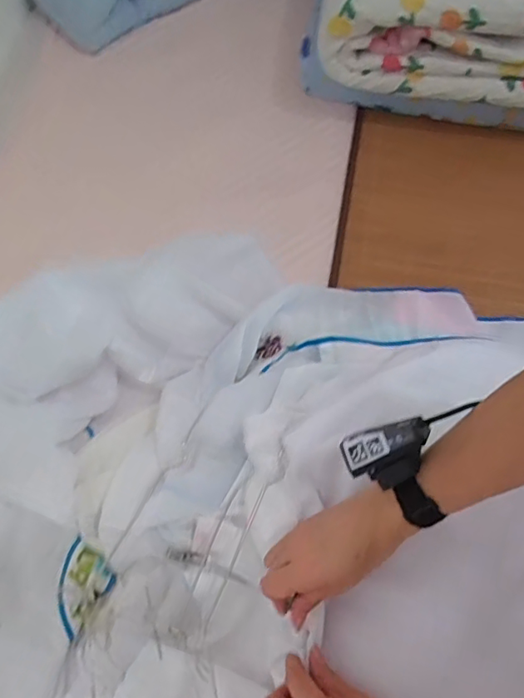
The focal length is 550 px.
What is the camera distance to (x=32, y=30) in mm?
968

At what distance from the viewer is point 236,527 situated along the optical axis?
1.851 ft

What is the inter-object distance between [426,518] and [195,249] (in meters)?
0.447

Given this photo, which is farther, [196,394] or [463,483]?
[196,394]

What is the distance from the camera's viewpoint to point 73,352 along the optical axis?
2.250 feet

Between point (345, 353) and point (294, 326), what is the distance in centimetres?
7.8

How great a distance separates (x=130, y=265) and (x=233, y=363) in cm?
19.8

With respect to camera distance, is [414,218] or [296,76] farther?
[296,76]

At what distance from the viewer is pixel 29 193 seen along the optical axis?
91.9cm

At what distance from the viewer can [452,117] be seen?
32.79 inches

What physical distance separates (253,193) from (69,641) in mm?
626

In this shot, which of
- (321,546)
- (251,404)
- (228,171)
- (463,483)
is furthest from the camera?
(228,171)

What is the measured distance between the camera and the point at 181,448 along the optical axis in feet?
1.986

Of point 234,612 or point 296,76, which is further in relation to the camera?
point 296,76

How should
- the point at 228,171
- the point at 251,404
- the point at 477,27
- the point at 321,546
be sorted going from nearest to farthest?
the point at 321,546
the point at 251,404
the point at 477,27
the point at 228,171

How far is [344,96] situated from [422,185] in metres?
0.207

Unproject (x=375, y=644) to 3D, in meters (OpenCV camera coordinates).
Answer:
(0.105, 0.270, 0.490)

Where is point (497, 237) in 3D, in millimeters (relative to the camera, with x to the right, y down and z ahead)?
(343, -162, 760)

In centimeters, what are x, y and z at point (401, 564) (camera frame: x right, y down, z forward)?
(13.0, 20.0, 49.4)

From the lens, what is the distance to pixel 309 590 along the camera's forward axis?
446 mm

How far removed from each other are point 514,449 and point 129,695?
0.428m

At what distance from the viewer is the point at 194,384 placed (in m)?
0.630

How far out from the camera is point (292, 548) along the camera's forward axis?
463mm
